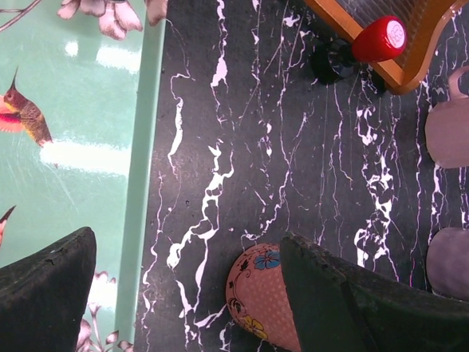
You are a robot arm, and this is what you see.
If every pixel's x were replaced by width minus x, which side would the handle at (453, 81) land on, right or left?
left
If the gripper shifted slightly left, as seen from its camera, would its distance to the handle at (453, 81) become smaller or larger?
larger
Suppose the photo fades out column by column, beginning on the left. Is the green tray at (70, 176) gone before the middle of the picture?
yes
